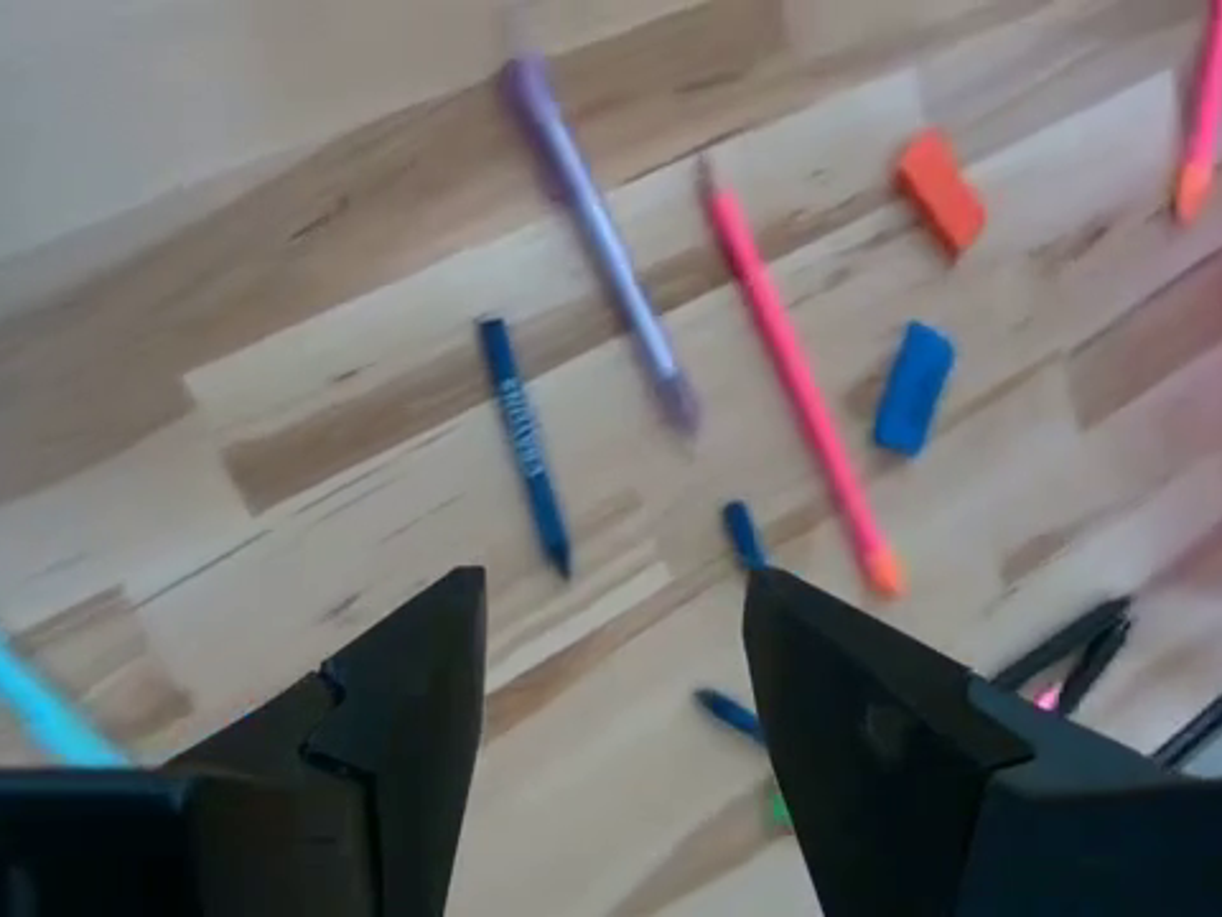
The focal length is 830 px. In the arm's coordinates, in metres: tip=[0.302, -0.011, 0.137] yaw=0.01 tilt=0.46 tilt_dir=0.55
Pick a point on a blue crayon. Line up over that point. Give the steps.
Blue crayon: at (528, 472)
Where the gripper would land: (390, 474)
Gap right in the image ≈ 0.044 m
Gap up in the image ≈ -0.001 m
Image right, in the arm's axes = (cos(yaw), sin(yaw)) = (cos(0.01), sin(0.01)) = (1.000, 0.010)
Image up, in the arm's axes = (-sin(yaw), cos(yaw)) = (-0.010, 1.000)
Move = gap right × image right + gap up × image up = 0.044 × (1.000, 0.010) + (-0.001) × (-0.010, 1.000) = (0.044, -0.001) m
New position = tip + move = (0.302, -0.011) + (0.044, -0.001) = (0.346, -0.012) m
Distance to move = √(0.044² + (-0.001)²) = 0.044 m
Lined up before moving (within 0.02 m)? 0.044 ≥ 0.02, so no
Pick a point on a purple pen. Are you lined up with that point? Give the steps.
Purple pen: at (602, 230)
Where the gripper would land: (390, 474)
Gap right in the image ≈ 0.069 m
Gap up in the image ≈ 0.076 m
Image right, in the arm's axes = (cos(yaw), sin(yaw)) = (cos(0.01), sin(0.01)) = (1.000, 0.010)
Image up, in the arm's axes = (-sin(yaw), cos(yaw)) = (-0.010, 1.000)
Move = gap right × image right + gap up × image up = 0.069 × (1.000, 0.010) + 0.076 × (-0.010, 1.000) = (0.068, 0.077) m
New position = tip + move = (0.302, -0.011) + (0.068, 0.077) = (0.370, 0.066) m
Distance to move = √(0.068² + 0.077²) = 0.103 m
Lined up (within 0.02 m)? 0.103 ≥ 0.02, so no
